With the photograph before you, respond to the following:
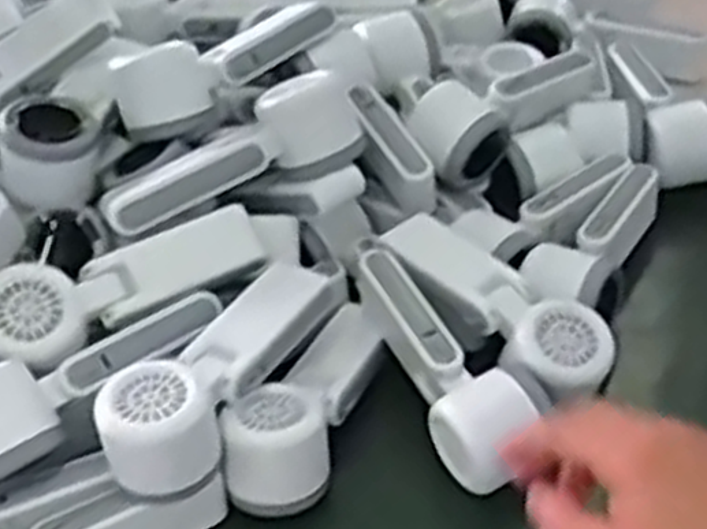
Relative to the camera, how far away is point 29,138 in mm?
677

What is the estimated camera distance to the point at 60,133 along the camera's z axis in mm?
687

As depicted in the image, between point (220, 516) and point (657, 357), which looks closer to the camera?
point (220, 516)

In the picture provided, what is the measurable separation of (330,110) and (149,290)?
0.169m

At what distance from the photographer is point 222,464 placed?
583 millimetres

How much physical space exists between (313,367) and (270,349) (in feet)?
0.169

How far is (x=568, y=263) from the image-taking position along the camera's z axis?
0.662m

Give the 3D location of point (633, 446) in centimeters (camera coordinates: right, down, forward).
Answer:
(11.6, 7.5, 43.8)

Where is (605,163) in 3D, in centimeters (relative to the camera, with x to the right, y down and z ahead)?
(17.8, -7.1, 76.0)

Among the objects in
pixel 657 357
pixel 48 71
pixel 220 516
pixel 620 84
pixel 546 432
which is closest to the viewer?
pixel 546 432

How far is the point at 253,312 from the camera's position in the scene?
61.9cm

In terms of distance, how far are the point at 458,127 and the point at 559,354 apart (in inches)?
7.45

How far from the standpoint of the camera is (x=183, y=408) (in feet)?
1.785

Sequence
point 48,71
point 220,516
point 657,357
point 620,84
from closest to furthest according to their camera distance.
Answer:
point 220,516 < point 657,357 < point 48,71 < point 620,84

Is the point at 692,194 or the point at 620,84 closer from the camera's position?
the point at 692,194

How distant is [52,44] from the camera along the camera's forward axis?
0.755 metres

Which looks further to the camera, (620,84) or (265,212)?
(620,84)

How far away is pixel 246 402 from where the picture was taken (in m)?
0.589

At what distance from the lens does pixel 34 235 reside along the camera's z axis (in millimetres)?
665

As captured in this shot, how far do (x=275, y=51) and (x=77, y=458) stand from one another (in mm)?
309

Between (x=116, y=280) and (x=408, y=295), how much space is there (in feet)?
0.556

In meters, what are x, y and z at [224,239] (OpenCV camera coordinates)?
(-0.077, -0.014, 0.661)
